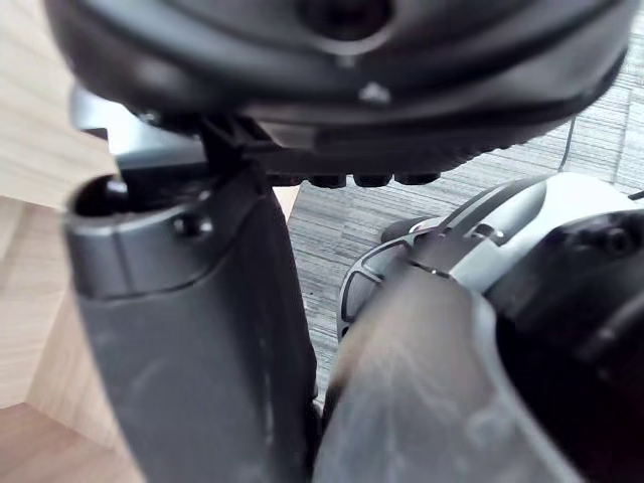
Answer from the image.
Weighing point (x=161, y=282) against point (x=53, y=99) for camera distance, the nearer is point (x=161, y=282).
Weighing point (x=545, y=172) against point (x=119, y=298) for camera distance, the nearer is point (x=119, y=298).
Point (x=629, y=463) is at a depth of 2.0 in.
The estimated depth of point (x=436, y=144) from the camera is 2.5 in.
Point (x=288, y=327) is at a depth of 2.4 in.
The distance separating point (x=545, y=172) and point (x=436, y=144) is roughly 25.6 in.
